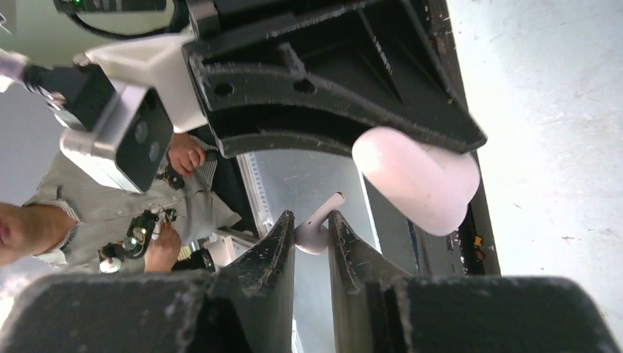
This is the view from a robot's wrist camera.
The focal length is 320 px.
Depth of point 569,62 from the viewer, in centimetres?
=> Somewhere near 20.6 cm.
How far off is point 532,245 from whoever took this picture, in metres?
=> It's about 0.259 m away.
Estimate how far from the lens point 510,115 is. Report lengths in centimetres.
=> Roughly 24.5 cm from the viewpoint.
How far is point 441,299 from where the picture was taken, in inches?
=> About 1.3 in from the camera.
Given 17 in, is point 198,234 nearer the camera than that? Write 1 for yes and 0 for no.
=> 0
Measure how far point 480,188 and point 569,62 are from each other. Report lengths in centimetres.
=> 12.1 cm or so.
